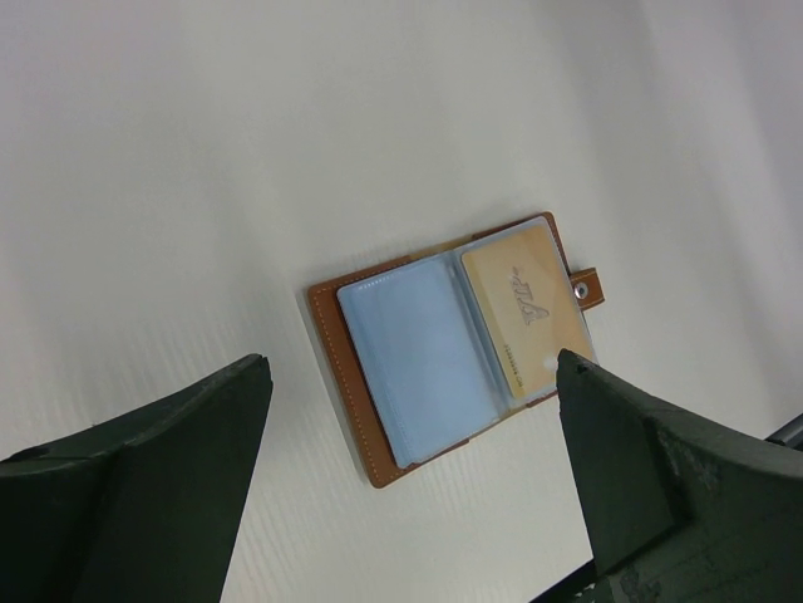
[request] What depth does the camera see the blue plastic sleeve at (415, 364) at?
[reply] 0.247 m
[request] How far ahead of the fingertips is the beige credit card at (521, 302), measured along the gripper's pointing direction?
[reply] 0.095 m
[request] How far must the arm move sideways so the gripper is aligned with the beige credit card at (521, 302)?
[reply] 0.061 m to the right
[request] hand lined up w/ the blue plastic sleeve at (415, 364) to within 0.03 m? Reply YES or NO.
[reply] NO
